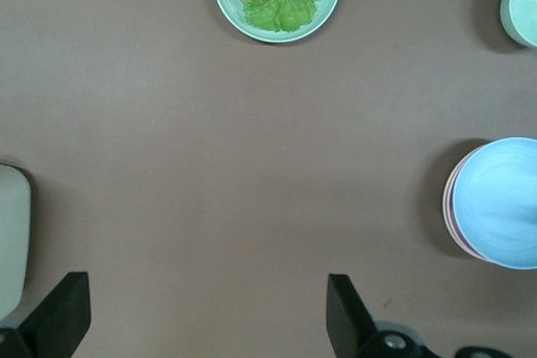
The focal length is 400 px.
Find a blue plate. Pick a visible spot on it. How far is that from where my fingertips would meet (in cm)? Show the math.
Where the fingertips would meet: pixel (207, 298), depth ≈ 16.4 cm
Blue plate: pixel (511, 202), depth ≈ 65.0 cm
Ahead = object depth - fingertip depth = 65.0 - 16.4 = 48.6 cm
Right of the fingertips ≈ 46.3 cm
Down from the fingertips ≈ 2.9 cm
Straight-line distance = √(ahead² + right² + down²) = √(48.6² + 46.3² + 2.9²) = 67.2 cm
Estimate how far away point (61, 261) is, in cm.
65.9
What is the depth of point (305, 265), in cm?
67.0
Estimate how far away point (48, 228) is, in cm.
65.6
